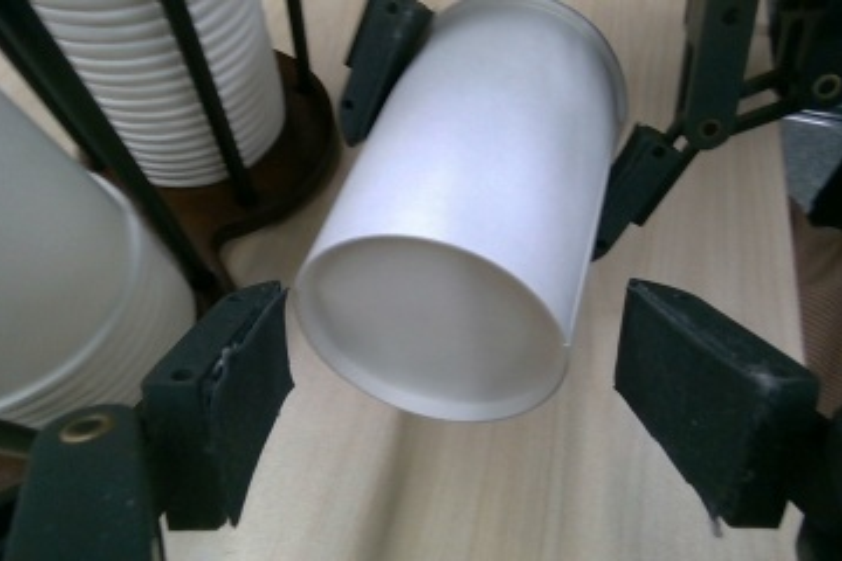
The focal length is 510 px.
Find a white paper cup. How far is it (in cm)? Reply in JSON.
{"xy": [440, 281], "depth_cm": 9.0}
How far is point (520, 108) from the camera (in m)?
0.105
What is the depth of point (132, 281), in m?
0.134
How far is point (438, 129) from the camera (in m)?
0.100
